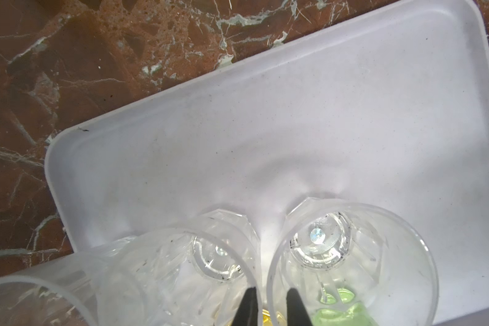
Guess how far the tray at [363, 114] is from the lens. 18.1 cm or so.
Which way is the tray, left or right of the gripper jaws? Should be right.
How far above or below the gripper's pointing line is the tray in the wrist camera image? Jog 5.7 cm up.
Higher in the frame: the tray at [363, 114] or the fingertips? The tray at [363, 114] is higher in the frame.
